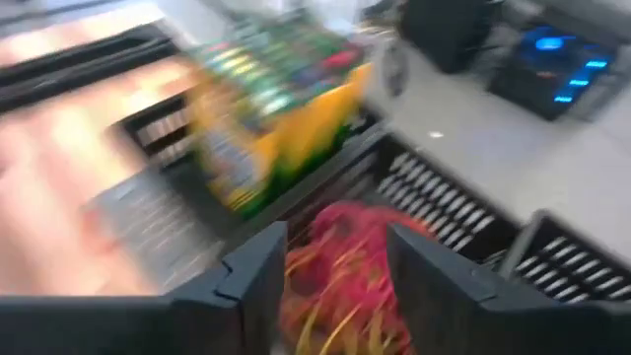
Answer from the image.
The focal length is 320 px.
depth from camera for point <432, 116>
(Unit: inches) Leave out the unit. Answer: 73.6
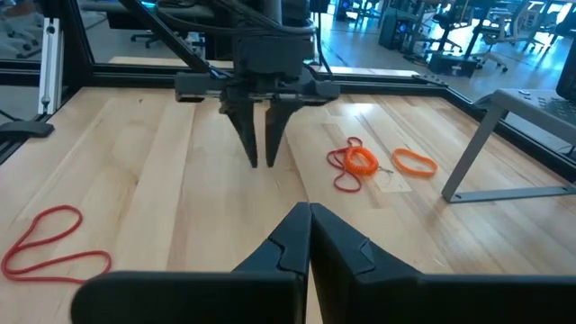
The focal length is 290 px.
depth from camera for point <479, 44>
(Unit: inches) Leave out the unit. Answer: 167.5
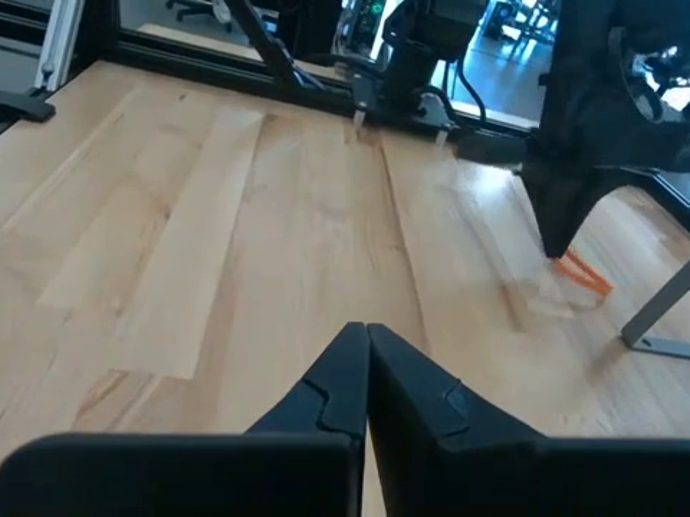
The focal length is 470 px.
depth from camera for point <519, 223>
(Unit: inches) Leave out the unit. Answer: 18.7
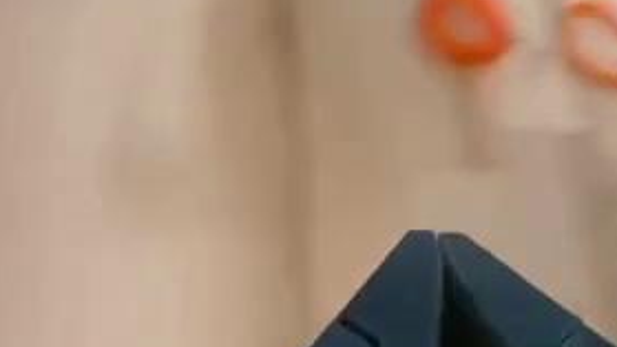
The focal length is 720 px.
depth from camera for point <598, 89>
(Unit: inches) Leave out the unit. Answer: 13.5
